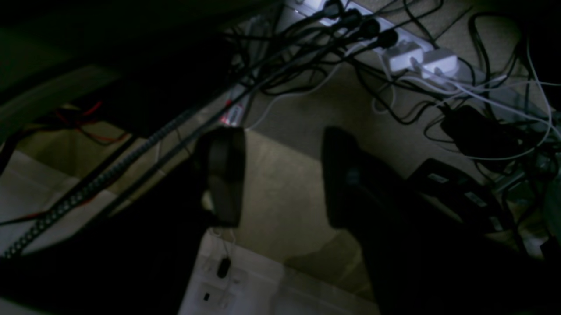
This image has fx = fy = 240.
The distance between the lens and pixel column 366, row 89 is 56.4 cm.
The camera's distance to pixel column 430, row 96 comes out to 54.2 cm.
Pixel column 452, row 63 lies at roughly 47.8 cm from the camera.
From the viewpoint of this photo, pixel column 367, row 70 is 53.7 cm away.
A string stretched from pixel column 367, row 70 to pixel column 430, row 96 would measure 15.6 cm.
